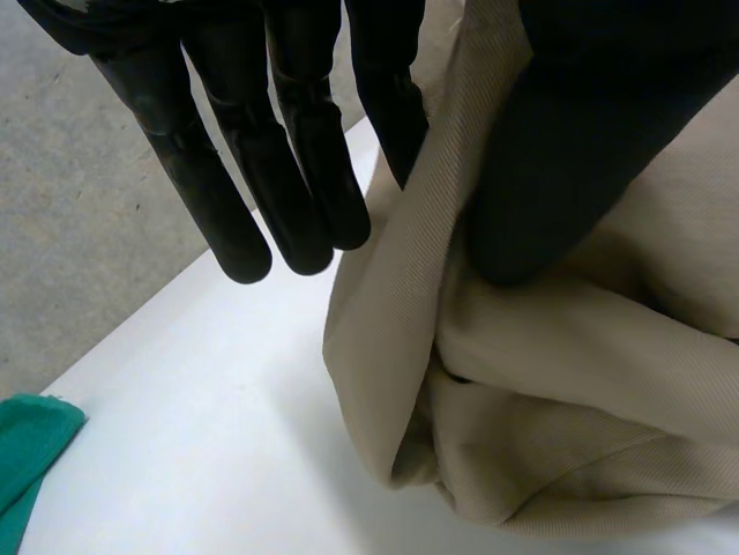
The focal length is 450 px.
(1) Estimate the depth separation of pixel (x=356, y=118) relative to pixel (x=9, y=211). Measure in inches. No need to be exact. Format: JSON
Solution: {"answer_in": 7}
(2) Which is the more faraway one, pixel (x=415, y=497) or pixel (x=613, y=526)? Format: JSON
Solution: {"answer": "pixel (x=415, y=497)"}
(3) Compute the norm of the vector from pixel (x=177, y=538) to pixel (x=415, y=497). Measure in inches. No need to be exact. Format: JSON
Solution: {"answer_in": 5}
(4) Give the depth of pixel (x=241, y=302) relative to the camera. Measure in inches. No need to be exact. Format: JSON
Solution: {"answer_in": 16}
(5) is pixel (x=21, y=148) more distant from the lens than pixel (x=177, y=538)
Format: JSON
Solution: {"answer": true}
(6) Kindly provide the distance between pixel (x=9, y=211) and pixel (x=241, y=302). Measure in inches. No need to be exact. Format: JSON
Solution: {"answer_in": 13}
